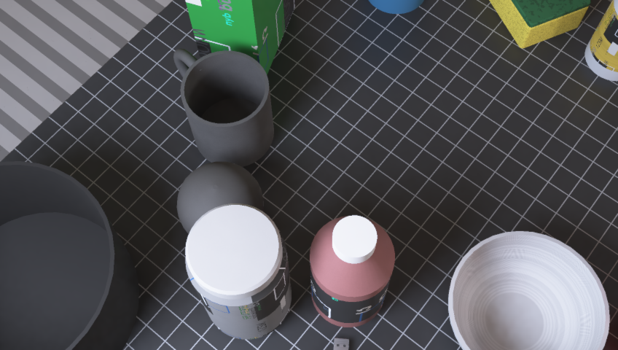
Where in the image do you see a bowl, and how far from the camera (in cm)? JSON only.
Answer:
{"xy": [527, 297], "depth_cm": 62.5}

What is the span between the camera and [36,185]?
61.2 centimetres

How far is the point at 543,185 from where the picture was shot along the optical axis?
2.200 feet

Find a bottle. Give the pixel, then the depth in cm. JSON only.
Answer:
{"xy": [350, 270], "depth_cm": 52.4}

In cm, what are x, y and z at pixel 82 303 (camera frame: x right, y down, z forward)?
(-18.6, 10.6, 62.7)

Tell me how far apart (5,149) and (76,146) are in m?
0.791

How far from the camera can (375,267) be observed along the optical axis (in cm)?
53.0

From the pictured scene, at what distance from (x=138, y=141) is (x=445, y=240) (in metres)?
0.288

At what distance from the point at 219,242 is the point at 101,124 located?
0.245 meters

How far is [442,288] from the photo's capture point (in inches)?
24.92

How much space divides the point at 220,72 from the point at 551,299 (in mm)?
336

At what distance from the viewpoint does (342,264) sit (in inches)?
20.62

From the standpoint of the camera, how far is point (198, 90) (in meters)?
0.665

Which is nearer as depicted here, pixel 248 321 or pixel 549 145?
pixel 248 321

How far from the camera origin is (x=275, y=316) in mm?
584

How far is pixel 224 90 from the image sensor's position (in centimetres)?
69.1

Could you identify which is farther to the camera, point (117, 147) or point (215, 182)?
point (117, 147)

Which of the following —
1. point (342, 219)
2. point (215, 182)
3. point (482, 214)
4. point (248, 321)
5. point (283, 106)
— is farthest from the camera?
point (283, 106)

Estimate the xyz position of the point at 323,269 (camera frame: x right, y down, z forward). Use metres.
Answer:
(0.010, 0.066, 0.536)
